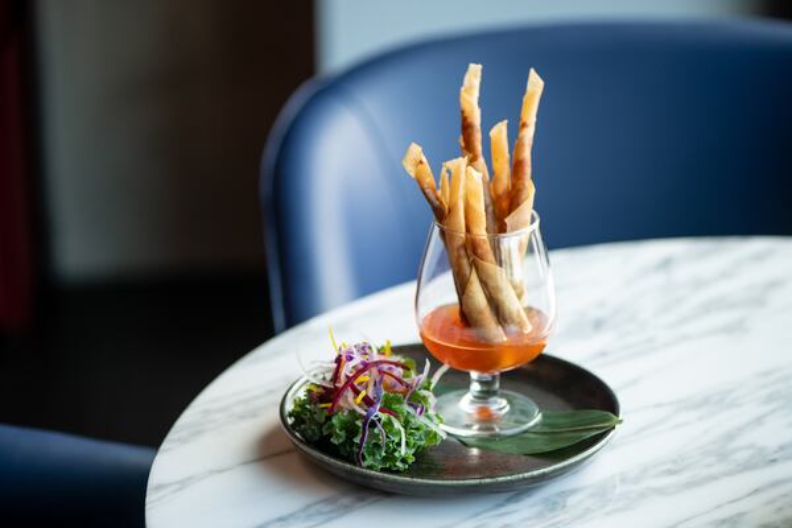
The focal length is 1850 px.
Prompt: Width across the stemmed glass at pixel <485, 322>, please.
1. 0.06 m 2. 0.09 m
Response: 2

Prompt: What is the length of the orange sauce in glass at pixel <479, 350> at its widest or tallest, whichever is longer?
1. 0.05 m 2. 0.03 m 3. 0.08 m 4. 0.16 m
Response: 3

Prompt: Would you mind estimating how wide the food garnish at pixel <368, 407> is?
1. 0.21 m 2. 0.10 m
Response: 2

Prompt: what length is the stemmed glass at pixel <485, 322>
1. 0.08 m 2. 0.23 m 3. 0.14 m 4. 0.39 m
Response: 3

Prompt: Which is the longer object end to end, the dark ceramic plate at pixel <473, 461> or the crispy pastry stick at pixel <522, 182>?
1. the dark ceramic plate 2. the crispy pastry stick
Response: 1

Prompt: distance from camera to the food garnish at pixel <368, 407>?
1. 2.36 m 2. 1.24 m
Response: 2

